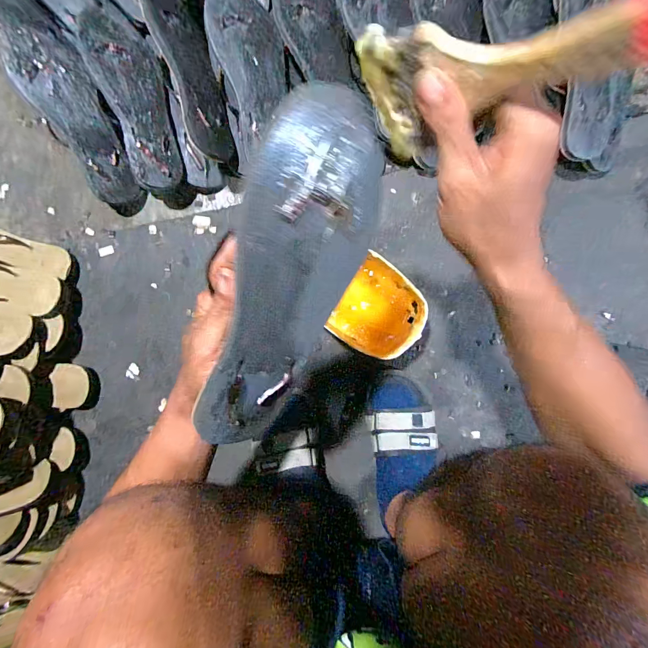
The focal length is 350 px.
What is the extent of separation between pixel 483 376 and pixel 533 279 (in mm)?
390

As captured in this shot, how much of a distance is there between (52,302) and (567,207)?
33.19 inches

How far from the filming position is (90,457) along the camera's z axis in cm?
59.0

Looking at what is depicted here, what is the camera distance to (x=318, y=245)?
22.8cm

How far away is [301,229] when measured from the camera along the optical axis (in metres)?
0.215

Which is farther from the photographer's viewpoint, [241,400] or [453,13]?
[453,13]

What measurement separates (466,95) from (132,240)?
0.560 metres

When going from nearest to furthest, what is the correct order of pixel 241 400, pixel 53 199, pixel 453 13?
pixel 241 400 → pixel 453 13 → pixel 53 199

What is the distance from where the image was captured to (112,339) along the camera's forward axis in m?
0.606

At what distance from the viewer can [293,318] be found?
0.251 meters

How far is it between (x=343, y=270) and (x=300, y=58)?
0.392 m

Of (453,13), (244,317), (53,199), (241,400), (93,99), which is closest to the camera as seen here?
(244,317)

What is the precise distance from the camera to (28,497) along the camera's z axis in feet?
1.720

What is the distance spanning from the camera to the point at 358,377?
57.7 centimetres

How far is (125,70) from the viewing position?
49.4 cm

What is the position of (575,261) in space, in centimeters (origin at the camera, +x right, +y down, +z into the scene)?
(42.4, -10.6, 58.5)

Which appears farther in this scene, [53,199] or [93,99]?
[53,199]

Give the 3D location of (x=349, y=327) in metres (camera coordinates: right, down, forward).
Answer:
(0.040, 0.005, 0.558)

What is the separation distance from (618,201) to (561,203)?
77 mm

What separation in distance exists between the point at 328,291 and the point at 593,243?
0.553m

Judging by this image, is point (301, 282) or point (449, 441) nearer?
point (301, 282)

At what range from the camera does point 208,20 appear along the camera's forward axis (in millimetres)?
459

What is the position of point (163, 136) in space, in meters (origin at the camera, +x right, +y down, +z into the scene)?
(-0.240, -0.281, 0.518)
